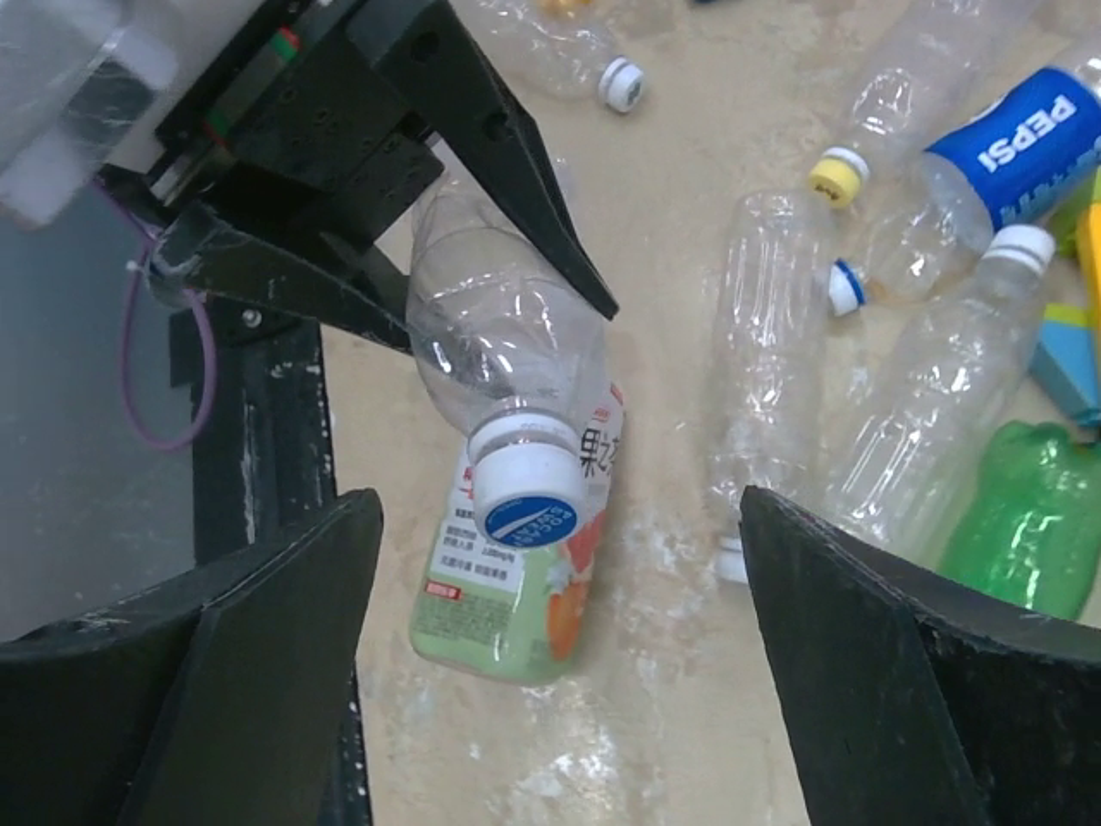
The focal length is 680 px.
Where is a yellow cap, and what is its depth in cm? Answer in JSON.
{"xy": [835, 179], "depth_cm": 38.7}
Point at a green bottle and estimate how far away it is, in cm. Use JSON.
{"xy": [1026, 541], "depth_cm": 30.3}
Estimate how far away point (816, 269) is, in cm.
35.8
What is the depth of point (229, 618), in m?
0.085
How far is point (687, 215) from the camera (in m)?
0.453
